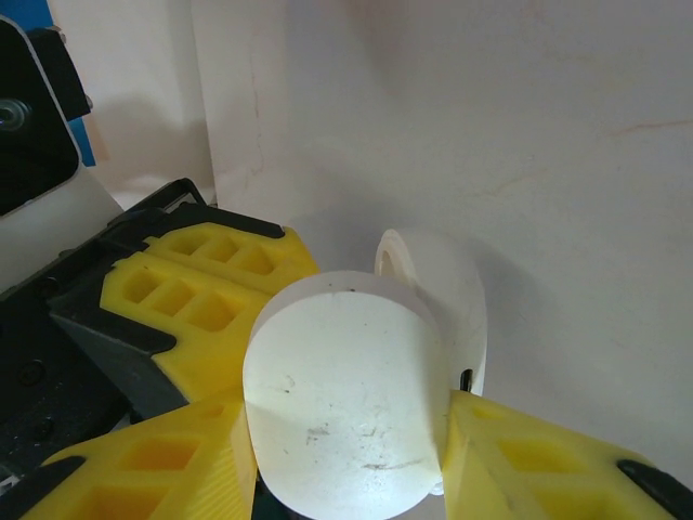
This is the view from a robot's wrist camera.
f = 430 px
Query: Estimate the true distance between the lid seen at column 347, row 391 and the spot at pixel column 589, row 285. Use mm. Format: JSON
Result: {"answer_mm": 65}
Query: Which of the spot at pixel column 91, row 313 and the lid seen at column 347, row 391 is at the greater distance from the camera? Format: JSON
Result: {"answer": "spot at pixel column 91, row 313"}
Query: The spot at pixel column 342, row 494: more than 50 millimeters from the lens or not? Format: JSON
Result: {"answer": true}
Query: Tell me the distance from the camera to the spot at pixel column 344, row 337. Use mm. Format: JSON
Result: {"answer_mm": 74}
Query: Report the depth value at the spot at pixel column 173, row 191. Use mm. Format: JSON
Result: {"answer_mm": 162}
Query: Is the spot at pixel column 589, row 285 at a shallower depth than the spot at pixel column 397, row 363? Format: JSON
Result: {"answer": false}
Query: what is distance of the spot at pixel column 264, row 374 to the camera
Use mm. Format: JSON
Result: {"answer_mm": 77}
